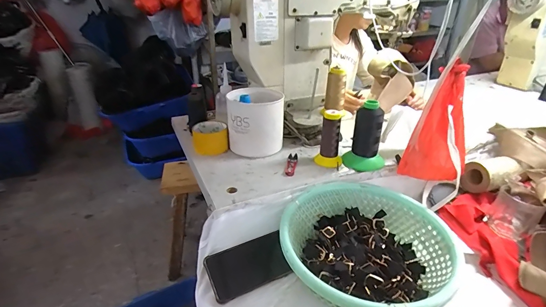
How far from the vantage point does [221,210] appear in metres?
0.556

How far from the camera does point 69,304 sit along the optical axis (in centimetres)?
131.1

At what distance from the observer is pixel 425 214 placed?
53.8cm

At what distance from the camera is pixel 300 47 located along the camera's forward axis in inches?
29.50

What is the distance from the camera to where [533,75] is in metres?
1.230

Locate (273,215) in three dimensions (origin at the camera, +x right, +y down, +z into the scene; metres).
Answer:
(0.000, 0.112, 0.572)

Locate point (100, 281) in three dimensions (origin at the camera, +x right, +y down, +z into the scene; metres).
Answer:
(-0.762, 0.568, 1.398)

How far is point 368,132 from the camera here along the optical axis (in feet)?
2.128

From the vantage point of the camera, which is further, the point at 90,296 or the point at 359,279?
the point at 90,296

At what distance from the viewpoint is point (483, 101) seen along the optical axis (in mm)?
1169

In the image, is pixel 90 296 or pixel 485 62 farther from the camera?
pixel 485 62

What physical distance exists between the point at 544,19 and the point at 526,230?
3.164 ft

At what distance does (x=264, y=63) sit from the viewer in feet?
2.475

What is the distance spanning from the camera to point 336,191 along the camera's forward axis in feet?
1.997

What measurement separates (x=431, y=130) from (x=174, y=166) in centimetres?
118.9

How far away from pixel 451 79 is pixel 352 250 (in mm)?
347

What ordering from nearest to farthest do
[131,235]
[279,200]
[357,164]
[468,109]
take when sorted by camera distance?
[279,200]
[357,164]
[468,109]
[131,235]

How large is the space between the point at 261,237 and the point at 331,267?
0.142 m

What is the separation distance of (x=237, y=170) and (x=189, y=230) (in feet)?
3.786

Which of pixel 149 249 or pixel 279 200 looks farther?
pixel 149 249

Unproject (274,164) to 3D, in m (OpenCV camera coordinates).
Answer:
(0.004, 0.023, 0.693)

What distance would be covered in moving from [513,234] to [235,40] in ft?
2.344

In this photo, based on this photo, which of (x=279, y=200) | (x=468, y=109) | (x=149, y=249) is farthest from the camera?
(x=149, y=249)
